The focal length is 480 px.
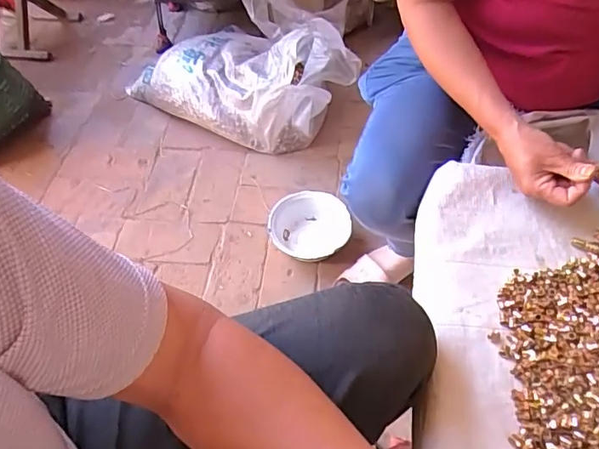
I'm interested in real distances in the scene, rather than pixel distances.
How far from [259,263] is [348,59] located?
0.54m

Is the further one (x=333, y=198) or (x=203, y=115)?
(x=203, y=115)

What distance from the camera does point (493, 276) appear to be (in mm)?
541

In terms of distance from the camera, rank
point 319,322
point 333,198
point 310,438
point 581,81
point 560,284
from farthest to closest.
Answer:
point 333,198 → point 581,81 → point 560,284 → point 319,322 → point 310,438

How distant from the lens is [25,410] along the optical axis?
27.2 cm

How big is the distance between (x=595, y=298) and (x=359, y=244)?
1.815ft

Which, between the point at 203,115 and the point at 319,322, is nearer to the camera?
the point at 319,322

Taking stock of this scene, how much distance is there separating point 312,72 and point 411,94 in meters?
0.59

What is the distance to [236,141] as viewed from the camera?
120.4 centimetres

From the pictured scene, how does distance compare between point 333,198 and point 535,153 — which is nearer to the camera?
point 535,153

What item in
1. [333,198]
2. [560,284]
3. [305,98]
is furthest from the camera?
[305,98]

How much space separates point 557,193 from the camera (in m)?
0.57

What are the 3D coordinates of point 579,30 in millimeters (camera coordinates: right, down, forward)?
(384, -267, 657)

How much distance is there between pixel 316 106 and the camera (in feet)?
3.91

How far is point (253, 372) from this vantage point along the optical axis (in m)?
0.34

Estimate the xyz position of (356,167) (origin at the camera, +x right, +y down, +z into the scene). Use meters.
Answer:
(0.079, -0.078, 0.664)

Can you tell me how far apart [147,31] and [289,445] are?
4.716 ft

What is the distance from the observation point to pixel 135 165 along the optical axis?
1.20 meters

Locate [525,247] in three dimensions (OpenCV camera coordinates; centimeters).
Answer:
(26.3, 2.7, 55.9)

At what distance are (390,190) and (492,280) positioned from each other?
171 mm

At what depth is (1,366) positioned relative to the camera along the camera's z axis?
0.25 meters

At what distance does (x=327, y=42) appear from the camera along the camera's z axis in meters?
1.12

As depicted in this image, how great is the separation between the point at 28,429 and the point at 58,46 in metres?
1.52
